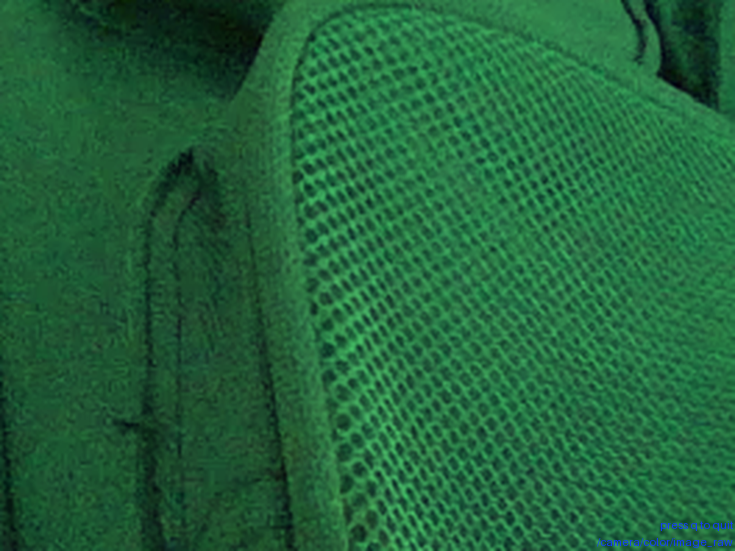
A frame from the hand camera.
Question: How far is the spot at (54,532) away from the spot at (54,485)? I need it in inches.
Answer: 0.2 inches.

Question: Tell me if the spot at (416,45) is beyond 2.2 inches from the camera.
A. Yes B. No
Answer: A. Yes

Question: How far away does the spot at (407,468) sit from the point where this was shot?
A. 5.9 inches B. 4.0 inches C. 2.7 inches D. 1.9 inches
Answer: B. 4.0 inches

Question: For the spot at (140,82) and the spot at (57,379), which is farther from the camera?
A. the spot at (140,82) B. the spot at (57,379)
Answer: A. the spot at (140,82)

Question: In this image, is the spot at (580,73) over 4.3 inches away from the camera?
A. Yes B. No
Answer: A. Yes

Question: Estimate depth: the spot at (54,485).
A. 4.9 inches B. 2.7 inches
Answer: A. 4.9 inches

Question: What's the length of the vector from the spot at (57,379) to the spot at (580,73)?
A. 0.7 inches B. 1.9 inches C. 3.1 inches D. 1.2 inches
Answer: C. 3.1 inches

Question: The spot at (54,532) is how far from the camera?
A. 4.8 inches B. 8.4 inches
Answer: A. 4.8 inches

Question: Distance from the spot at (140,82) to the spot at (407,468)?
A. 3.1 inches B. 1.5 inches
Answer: A. 3.1 inches

